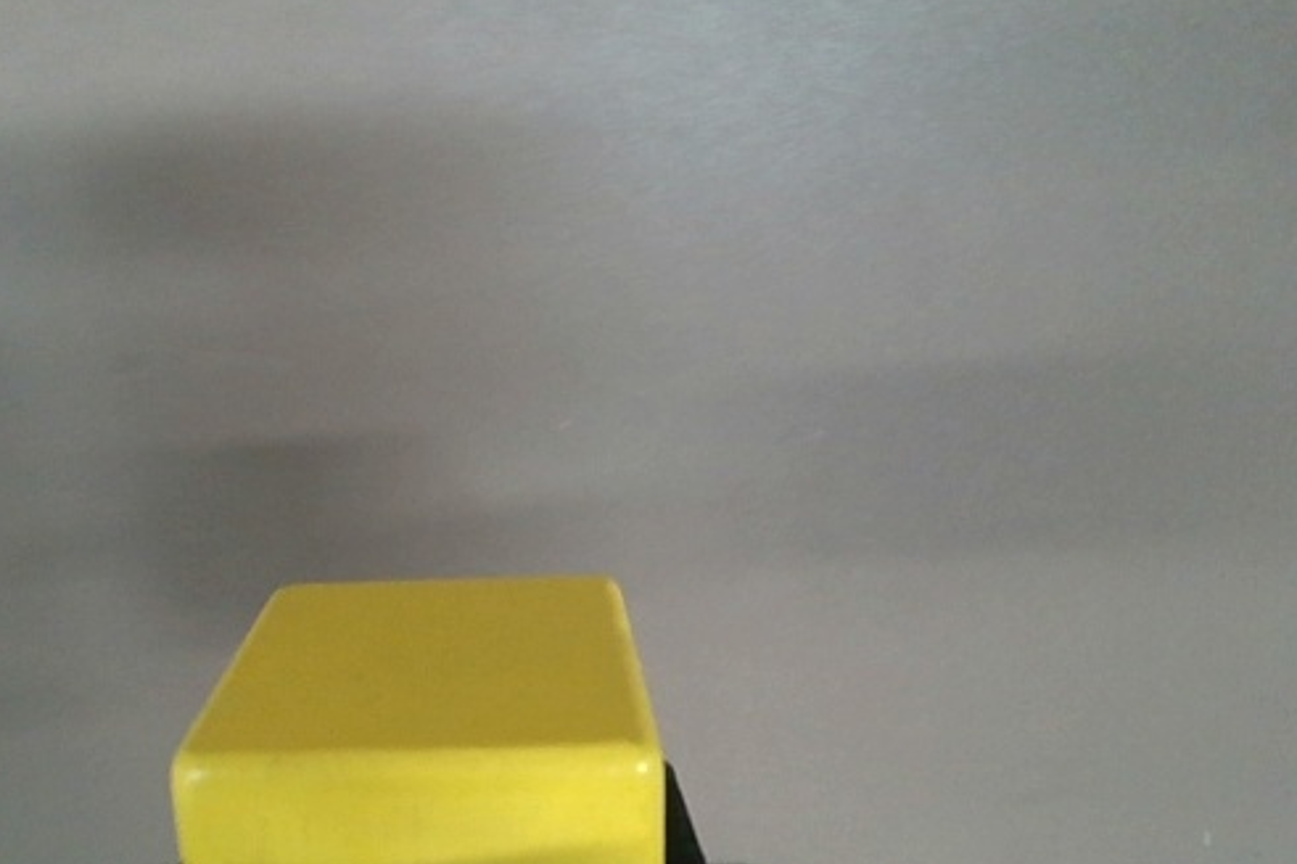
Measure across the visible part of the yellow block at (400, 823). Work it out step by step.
Physical size ≈ 5.0 cm
Edges: (178, 823), (661, 823)
Apparent size = 661 − 178 = 483 px
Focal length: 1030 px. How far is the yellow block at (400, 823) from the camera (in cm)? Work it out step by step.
Depth = focal length × physical size ÷ apparent size = 1030 × 5.0 ÷ 483 = 10.7 cm
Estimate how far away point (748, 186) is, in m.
0.243
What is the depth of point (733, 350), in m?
0.254
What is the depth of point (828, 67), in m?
0.235
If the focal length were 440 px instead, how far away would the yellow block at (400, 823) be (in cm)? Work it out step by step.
Depth = focal length × physical size ÷ apparent size = 440 × 5.0 ÷ 483 = 4.6 cm
